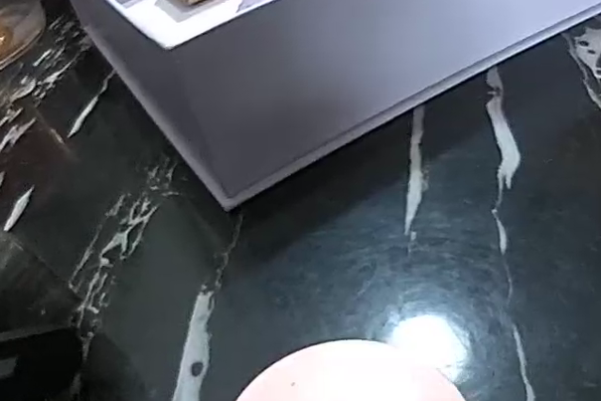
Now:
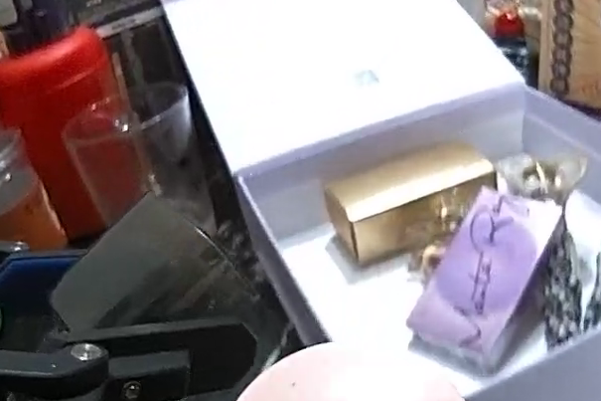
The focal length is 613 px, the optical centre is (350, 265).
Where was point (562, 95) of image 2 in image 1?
out of view
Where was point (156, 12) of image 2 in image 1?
out of view
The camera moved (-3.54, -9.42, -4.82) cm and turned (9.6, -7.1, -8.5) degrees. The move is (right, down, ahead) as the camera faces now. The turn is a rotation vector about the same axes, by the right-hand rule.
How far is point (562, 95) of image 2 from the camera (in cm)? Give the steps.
Same point in image 1: out of view, so can't triangulate
Depth ≈ 40.9 cm
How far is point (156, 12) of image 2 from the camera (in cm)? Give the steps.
Same point in image 1: out of view, so can't triangulate
Depth ≈ 47.8 cm
